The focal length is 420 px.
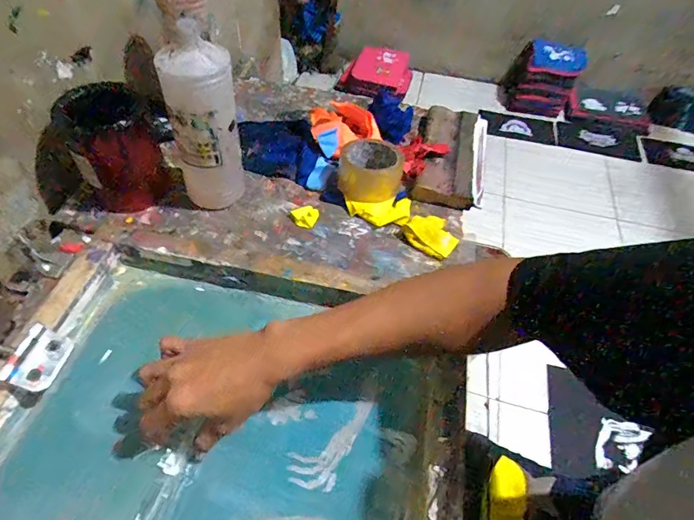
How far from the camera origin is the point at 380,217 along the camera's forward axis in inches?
23.39

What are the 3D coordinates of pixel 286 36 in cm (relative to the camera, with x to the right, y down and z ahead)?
(-25.0, -91.5, 170.6)

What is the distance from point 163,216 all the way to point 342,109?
326mm

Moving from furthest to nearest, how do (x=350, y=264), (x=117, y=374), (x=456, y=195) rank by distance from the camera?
(x=456, y=195)
(x=350, y=264)
(x=117, y=374)

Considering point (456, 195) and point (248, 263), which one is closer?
point (248, 263)

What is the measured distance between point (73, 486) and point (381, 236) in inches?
17.41

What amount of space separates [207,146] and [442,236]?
12.86 inches

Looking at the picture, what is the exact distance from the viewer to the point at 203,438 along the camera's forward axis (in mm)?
382

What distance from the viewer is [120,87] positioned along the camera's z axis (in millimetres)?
518

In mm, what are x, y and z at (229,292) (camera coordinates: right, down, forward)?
(-146, 39, 512)

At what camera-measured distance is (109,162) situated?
54.5 cm

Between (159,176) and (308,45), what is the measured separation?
4.446 feet

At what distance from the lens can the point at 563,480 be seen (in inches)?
18.42

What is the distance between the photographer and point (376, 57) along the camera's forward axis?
162.7 centimetres

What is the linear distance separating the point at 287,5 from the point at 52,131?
1.34 m

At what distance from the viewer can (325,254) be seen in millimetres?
558

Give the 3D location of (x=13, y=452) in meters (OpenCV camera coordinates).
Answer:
(-0.322, 0.185, 0.387)

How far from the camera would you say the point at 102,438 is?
40.4 centimetres

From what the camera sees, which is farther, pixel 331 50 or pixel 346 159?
pixel 331 50

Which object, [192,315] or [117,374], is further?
[192,315]

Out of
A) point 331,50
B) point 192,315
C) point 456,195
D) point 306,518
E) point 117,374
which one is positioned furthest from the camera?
point 331,50

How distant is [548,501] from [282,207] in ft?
1.52

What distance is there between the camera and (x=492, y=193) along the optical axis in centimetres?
63.6
